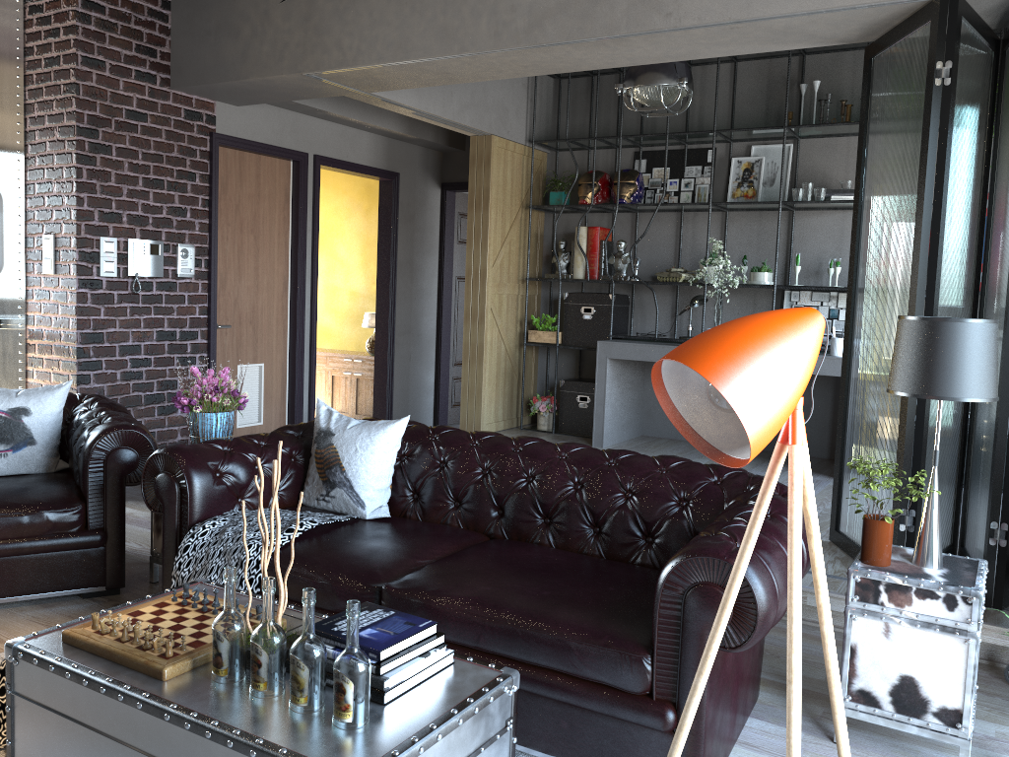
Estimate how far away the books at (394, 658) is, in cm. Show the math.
Opposite edges: (326, 655), (444, 643)
True size ≈ 31.2 cm
Apparent size = √((444 - 326)² + (655 - 643)²) = 119 px
Focal length ≈ 870 px
Depth = focal length · true size / apparent size = 870 · 31.2 / 119 = 228.1 cm
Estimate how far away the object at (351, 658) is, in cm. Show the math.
Opposite edges: (351, 599), (351, 730)
True size ≈ 29.8 cm
Apparent size = 730 - 599 = 131 px
Depth = focal length · true size / apparent size = 870 · 29.8 / 131 = 197.9 cm
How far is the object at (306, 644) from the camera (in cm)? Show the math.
Opposite edges: (308, 587), (306, 713)
True size ≈ 29.9 cm
Apparent size = √((308 - 306)² + (713 - 587)²) = 126 px
Depth = focal length · true size / apparent size = 870 · 29.9 / 126 = 206.5 cm
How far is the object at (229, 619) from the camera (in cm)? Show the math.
Opposite edges: (231, 566), (231, 683)
True size ≈ 29.5 cm
Apparent size = 683 - 566 = 117 px
Depth = focal length · true size / apparent size = 870 · 29.5 / 117 = 219.4 cm
